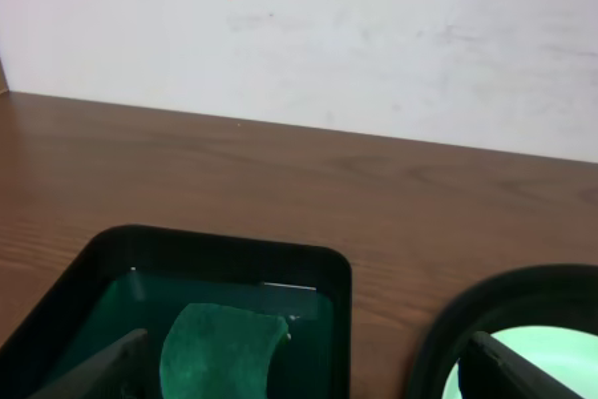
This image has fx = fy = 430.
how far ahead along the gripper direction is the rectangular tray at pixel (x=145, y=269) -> 0.205 m ahead.
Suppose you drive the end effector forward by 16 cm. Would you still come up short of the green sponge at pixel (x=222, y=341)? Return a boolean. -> false
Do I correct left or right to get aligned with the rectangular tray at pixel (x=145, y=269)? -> Should be left.
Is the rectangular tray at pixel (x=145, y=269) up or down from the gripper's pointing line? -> The gripper should go down.
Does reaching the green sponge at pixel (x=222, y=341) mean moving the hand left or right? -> Looks like left.
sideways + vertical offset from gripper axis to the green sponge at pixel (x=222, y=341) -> Shift 0.051 m left and 0.112 m down.
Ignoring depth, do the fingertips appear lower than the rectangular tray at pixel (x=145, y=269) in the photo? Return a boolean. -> True.
